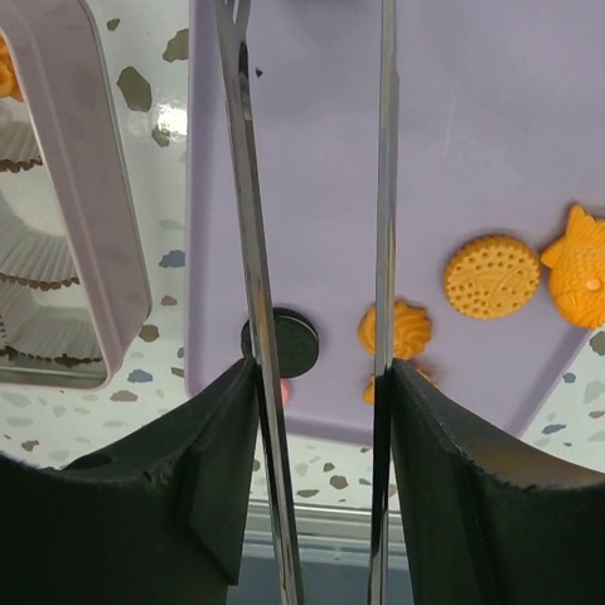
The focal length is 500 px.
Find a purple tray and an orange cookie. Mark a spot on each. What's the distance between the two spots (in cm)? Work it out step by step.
Purple tray: at (542, 103), depth ≈ 20.9 cm
Orange cookie: at (492, 274), depth ≈ 24.9 cm
Difference across the image ≈ 7.0 cm
Depth difference = 24.9 - 20.9 = 4.0 cm
Straight-line distance = sqrt(difference across the image^2 + depth difference^2) = sqrt(7.0^2 + 4.0^2) = 8.1 cm
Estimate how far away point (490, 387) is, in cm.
31.3
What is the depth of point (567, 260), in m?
0.239
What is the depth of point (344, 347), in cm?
29.9
